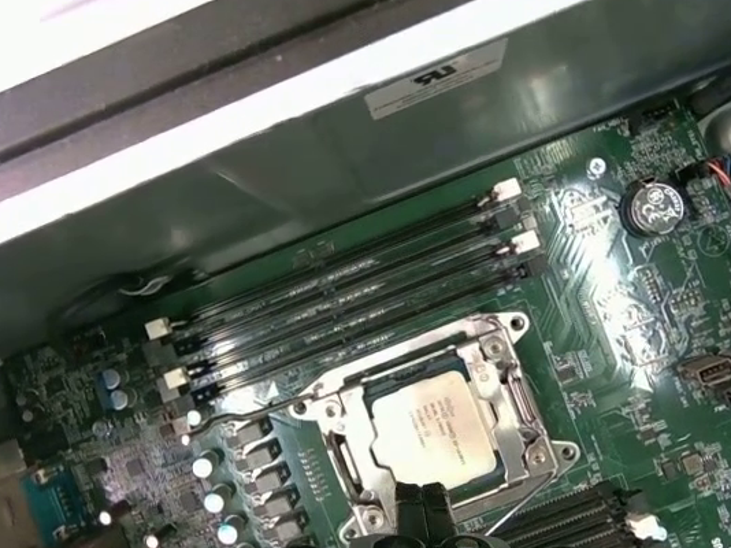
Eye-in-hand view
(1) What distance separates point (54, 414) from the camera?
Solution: 0.231 meters.
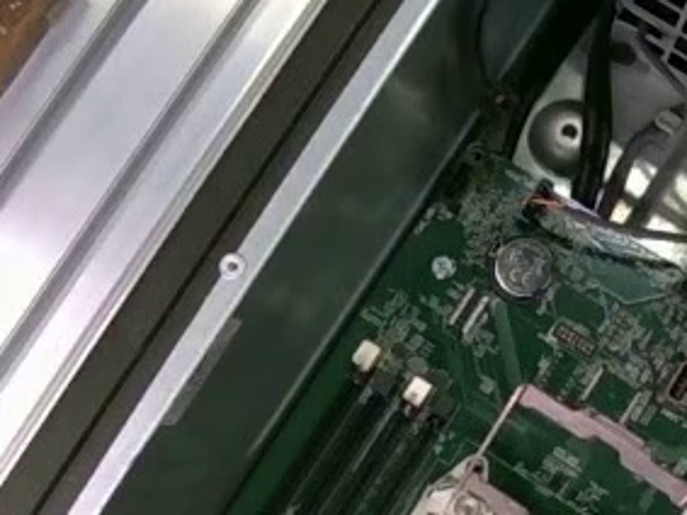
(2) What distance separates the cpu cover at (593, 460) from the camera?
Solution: 0.312 meters.
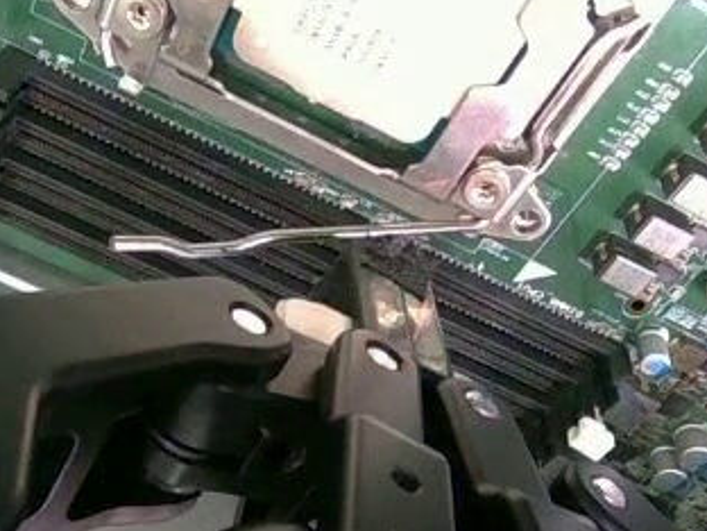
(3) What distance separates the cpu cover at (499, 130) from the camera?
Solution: 0.164 meters.
